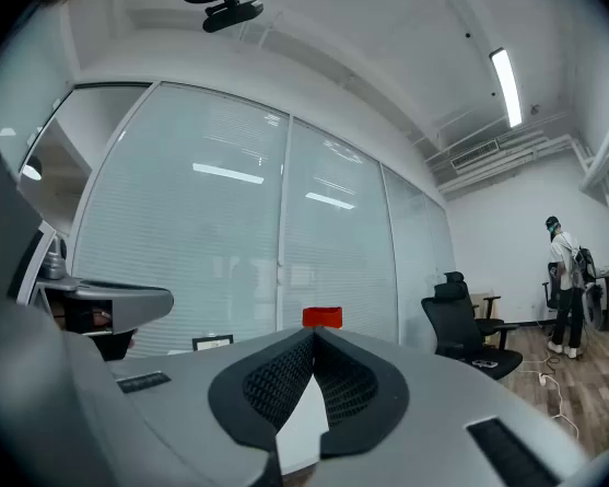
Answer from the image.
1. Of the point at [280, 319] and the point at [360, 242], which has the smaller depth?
the point at [280, 319]
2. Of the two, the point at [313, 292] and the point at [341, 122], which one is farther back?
the point at [341, 122]
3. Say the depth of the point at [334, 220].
about 115 cm
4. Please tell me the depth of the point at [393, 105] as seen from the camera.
about 195 cm
